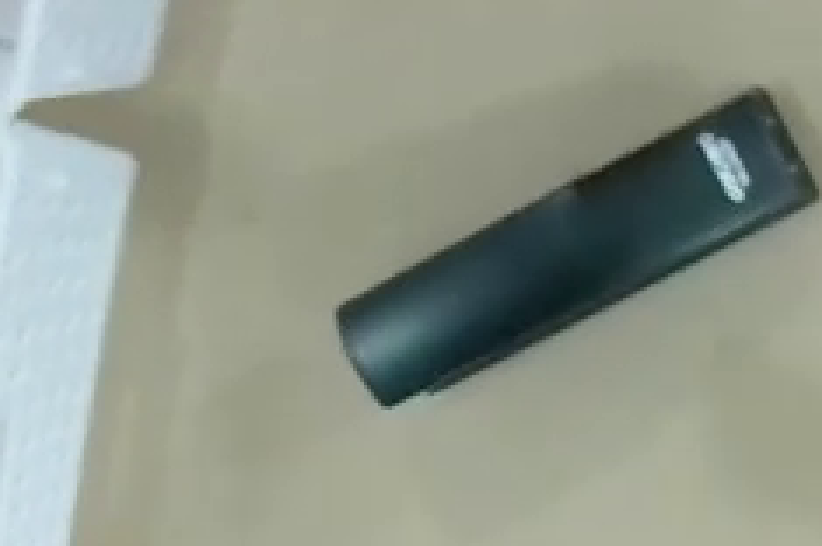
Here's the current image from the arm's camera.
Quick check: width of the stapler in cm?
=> 2.9 cm
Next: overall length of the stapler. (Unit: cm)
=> 11.6 cm
